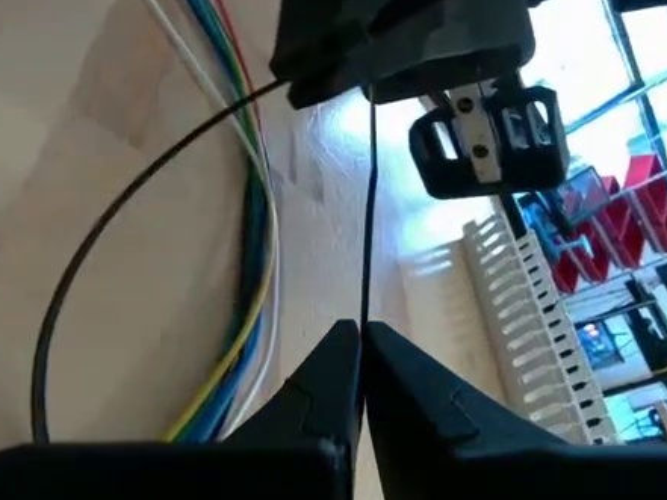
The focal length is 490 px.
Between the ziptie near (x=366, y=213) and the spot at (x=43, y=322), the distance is 21.7 centimeters.
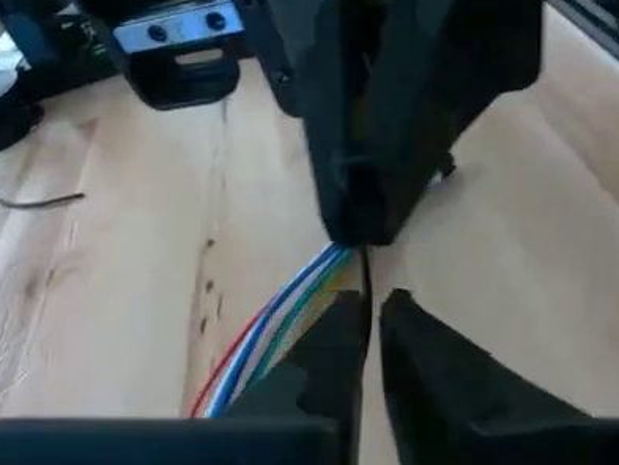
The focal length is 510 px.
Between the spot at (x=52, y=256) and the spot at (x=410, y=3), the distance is 24.6 centimeters.
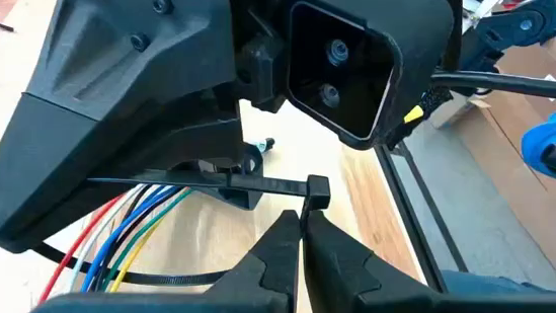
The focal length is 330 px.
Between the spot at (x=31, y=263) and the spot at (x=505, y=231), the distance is 248.2 centimeters.
